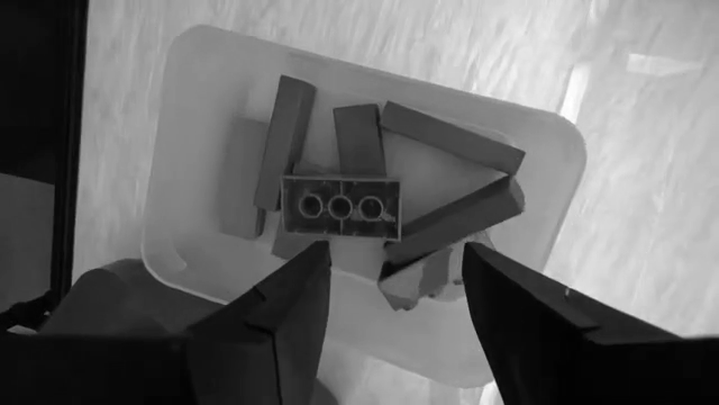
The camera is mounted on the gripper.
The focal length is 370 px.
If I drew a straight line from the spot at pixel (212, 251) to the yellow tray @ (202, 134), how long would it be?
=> My estimate is 71 mm.
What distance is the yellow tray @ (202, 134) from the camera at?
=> Estimated at 217 mm.
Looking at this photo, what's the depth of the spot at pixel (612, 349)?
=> I'd estimate 51 mm.
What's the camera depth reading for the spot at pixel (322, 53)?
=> About 224 mm from the camera.
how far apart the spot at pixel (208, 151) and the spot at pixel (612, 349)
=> Approximately 225 mm.
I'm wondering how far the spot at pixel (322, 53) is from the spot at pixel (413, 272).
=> They're about 141 mm apart.
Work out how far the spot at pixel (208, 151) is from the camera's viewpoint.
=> Roughly 227 mm from the viewpoint.
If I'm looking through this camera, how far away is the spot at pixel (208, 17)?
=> About 233 mm from the camera.
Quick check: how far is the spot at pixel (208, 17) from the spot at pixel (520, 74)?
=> Somewhere around 195 mm.
